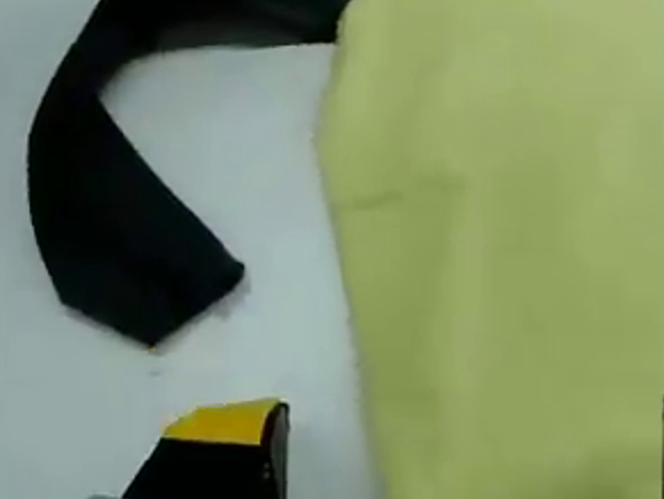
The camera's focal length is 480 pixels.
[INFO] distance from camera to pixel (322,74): 214 mm
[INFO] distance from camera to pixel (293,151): 195 mm
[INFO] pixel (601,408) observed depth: 139 mm
